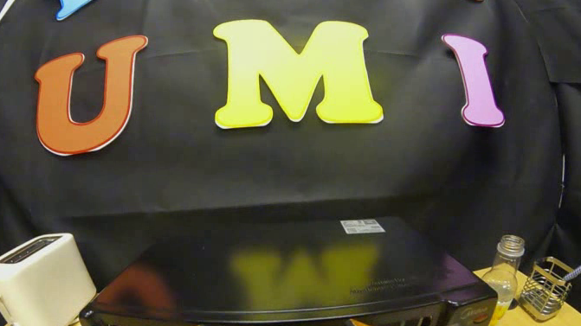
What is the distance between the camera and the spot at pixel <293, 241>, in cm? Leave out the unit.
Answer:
25.8
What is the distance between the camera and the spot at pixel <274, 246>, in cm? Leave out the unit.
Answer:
24.7
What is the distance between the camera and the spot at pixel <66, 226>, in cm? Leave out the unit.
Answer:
43.8
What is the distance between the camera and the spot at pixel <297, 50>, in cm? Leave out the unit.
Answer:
53.7
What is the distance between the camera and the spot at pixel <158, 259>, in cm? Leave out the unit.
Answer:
22.1
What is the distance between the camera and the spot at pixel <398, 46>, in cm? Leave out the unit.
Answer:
56.1
